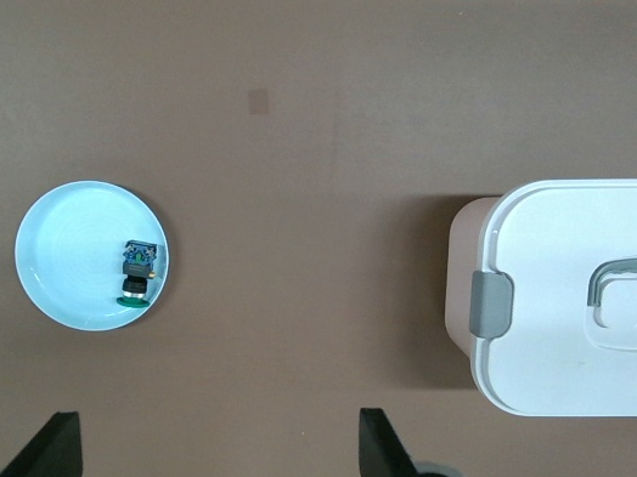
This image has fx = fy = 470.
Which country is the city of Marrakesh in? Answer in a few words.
It is in Morocco.

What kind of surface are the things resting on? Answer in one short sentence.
They are resting on a plain, brownish flat surface.

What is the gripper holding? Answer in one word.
Nothing

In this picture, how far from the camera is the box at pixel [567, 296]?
Approx. 17.4 inches

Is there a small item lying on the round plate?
Yes, a small item is lying on the plate.

